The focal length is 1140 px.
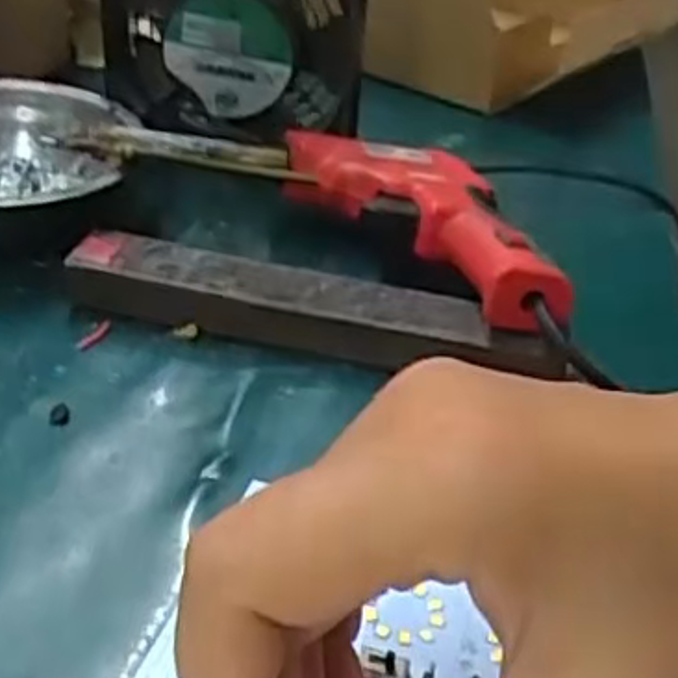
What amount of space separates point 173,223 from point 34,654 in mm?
288

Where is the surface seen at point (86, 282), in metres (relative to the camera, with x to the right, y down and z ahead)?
(-0.096, -0.021, 0.431)

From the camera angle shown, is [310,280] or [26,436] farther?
[310,280]

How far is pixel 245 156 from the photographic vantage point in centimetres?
47.8

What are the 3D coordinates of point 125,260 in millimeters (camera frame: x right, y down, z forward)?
(-81, -30, 431)

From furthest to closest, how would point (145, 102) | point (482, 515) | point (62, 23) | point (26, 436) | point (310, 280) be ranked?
point (62, 23)
point (145, 102)
point (310, 280)
point (26, 436)
point (482, 515)

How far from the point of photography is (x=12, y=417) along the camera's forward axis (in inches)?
14.88

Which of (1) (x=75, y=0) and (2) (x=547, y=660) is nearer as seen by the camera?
(2) (x=547, y=660)

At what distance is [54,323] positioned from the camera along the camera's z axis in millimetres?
425

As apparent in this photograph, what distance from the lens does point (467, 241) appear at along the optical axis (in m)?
0.44

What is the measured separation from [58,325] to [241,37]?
0.17 m

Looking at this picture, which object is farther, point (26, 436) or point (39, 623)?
point (26, 436)

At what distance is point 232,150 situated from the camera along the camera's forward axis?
1.575 feet

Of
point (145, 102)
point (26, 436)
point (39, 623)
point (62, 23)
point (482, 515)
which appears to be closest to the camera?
point (482, 515)

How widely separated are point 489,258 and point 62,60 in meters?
0.32

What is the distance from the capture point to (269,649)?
0.600 ft

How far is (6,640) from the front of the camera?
30.4 centimetres

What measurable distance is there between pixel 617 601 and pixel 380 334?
0.23 meters

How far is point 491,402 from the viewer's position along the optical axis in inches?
7.53

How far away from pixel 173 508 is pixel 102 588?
0.120 feet

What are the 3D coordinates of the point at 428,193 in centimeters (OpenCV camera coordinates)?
(3.7, -5.9, 46.5)

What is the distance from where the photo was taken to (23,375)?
39.3 centimetres

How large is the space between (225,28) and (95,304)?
6.05 inches
